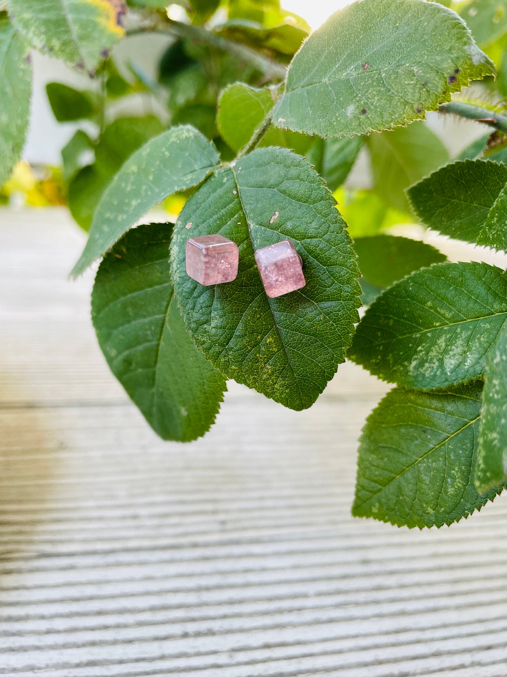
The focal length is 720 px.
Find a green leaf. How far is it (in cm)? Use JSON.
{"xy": [244, 306], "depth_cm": 13.2}
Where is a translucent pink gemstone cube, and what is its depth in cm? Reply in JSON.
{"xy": [280, 268], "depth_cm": 12.5}
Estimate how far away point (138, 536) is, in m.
0.193
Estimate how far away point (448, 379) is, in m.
0.136
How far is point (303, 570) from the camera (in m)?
0.187
